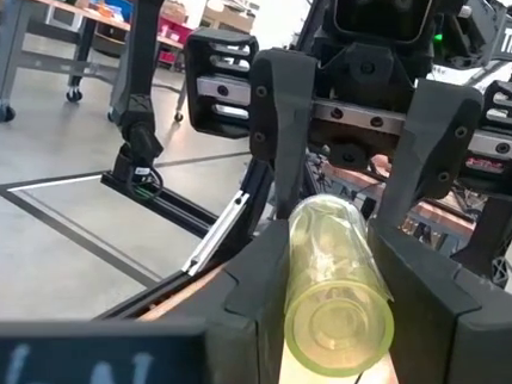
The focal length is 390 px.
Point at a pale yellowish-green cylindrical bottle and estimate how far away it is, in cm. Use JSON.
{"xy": [339, 317], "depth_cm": 8.0}
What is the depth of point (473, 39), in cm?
27.7
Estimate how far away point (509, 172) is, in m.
0.20
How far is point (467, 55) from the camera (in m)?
0.28
